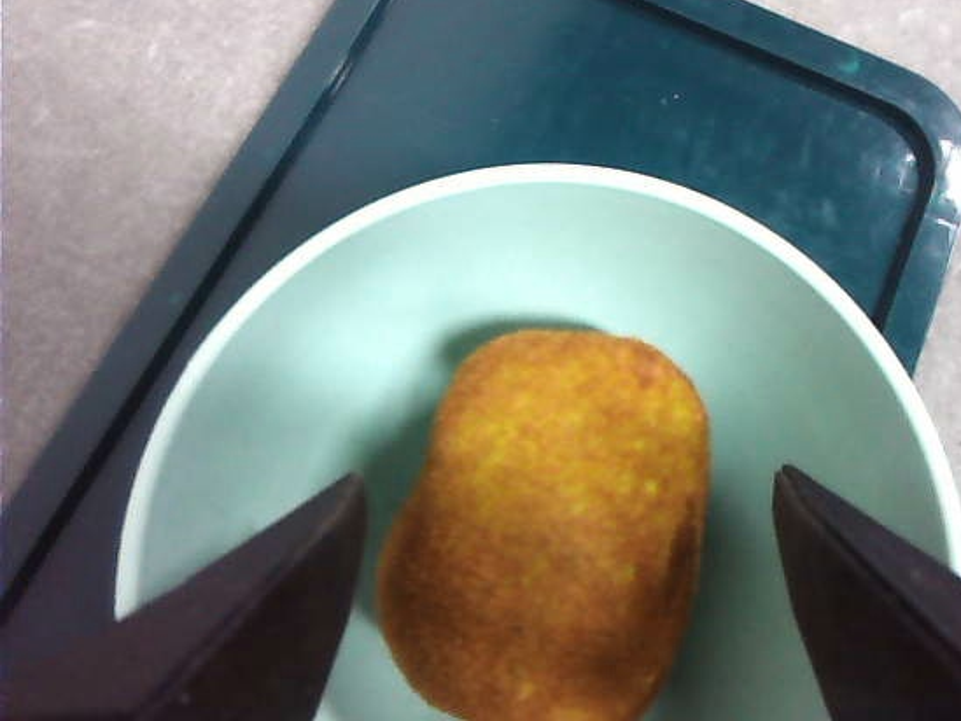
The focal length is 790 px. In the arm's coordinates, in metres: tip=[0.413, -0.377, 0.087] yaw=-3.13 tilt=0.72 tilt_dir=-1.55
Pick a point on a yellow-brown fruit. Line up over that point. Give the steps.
Yellow-brown fruit: pixel (547, 520)
Spot straight below the gripper: (579, 496)
Offset right in the image ≈ -0.005 m
Offset up in the image ≈ -0.004 m
Image right, in the arm's axes = (cos(yaw), sin(yaw)) = (cos(-3.13), sin(-3.13)) = (-1.000, -0.012)
Image up, in the arm's axes = (-sin(yaw), cos(yaw)) = (0.012, -1.000)
Move = offset right × image right + offset up × image up = -0.005 × (-1.000, -0.012) + (-0.004) × (0.012, -1.000) = (0.005, 0.004) m
Goal = tip + move = (0.413, -0.377) + (0.005, 0.004) = (0.418, -0.373) m
Length of the move = √(0.005² + 0.004²) = 0.006 m
Lined up before moving (within 0.02 m)? 0.006 < 0.02, so yes
